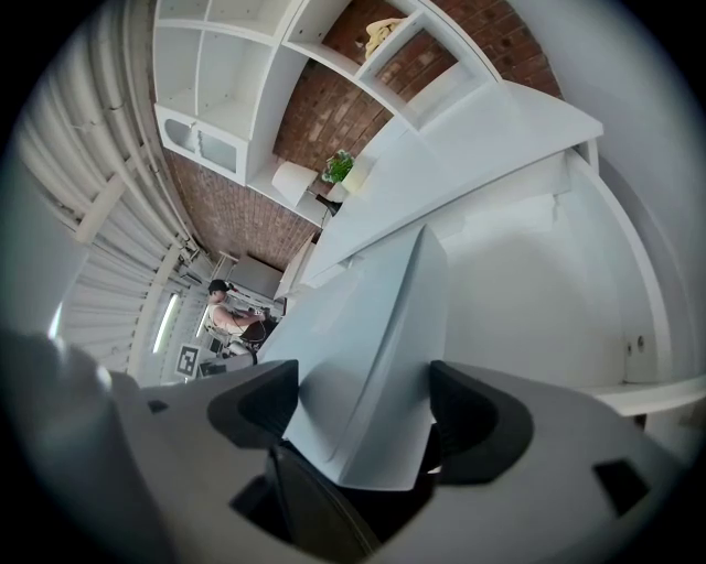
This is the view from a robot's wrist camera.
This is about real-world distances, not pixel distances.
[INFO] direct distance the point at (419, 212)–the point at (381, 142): 61.7 cm
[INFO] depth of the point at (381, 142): 61.4 cm
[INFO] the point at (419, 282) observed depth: 9.7 cm
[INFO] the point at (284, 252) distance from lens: 213.8 cm
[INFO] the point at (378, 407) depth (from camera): 6.0 cm
